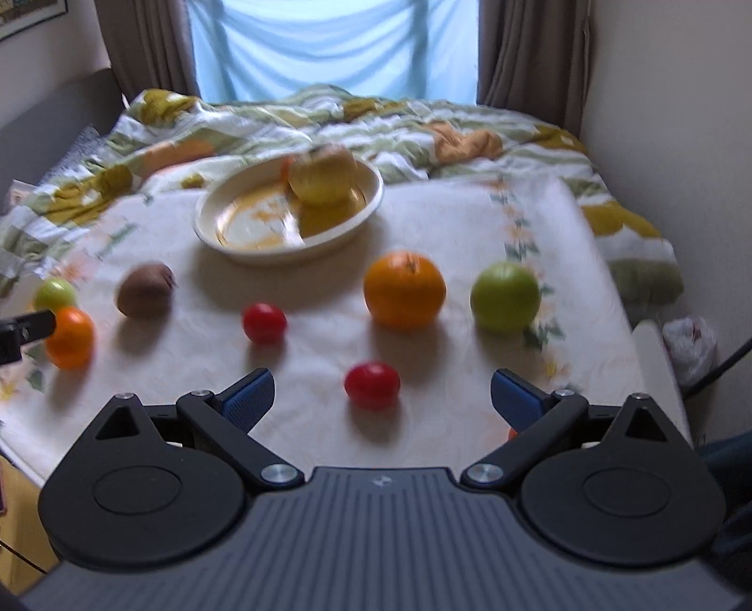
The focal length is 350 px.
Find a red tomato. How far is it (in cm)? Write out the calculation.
Position in the image: (372, 385)
Edge pixels: (345, 378), (398, 392)
Size in the image = √((398 - 345)² + (392 - 378)²) = 55 px
Physical size ≈ 3.3 cm
Distance from the camera = focal length × physical size / size in the image = 350 × 3.3 / 55 = 21.0 cm
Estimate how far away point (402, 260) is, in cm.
23.8
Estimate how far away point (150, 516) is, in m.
0.038
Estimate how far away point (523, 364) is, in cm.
22.9
